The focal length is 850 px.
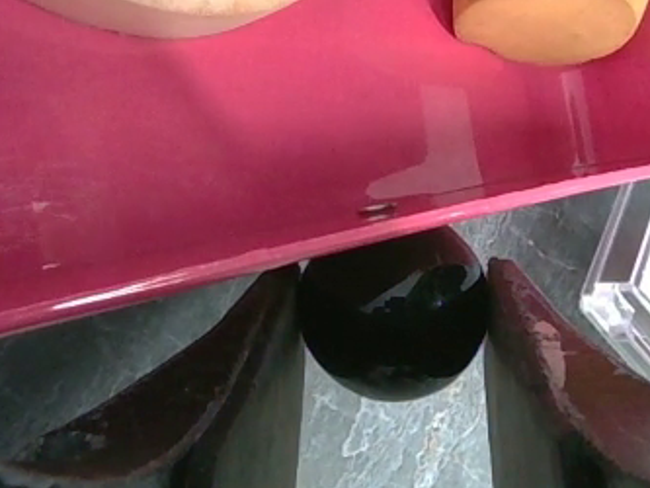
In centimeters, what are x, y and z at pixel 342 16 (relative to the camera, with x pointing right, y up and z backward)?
(0.3, 4.3, -15.9)

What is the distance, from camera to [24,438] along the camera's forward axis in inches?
5.42

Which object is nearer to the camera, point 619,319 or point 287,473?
point 287,473

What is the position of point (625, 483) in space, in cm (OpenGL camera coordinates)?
(2.0, -1.6, -5.5)

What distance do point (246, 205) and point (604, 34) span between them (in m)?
0.081

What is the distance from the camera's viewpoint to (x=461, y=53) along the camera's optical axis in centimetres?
17.6

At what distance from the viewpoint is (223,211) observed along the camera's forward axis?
5.66 inches

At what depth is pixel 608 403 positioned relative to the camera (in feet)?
0.273

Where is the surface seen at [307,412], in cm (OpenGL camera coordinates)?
(-0.3, -3.3, -17.0)

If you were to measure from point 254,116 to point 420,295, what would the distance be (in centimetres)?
4.5

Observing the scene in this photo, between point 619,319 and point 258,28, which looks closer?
point 258,28

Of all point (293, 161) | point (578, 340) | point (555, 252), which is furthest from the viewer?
point (555, 252)

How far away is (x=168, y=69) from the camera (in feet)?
0.456

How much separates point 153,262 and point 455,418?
90 mm

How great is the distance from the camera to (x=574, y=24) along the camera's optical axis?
162 mm

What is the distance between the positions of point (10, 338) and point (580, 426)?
3.67 inches

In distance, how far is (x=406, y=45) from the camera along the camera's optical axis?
16.7 cm

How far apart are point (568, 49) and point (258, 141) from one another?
72mm

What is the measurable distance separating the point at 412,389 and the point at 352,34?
0.228ft

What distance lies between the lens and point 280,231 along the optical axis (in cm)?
14.8

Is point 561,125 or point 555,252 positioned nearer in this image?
point 561,125

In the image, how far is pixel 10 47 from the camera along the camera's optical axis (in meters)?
0.125

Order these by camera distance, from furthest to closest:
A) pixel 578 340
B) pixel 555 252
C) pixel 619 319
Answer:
1. pixel 555 252
2. pixel 619 319
3. pixel 578 340
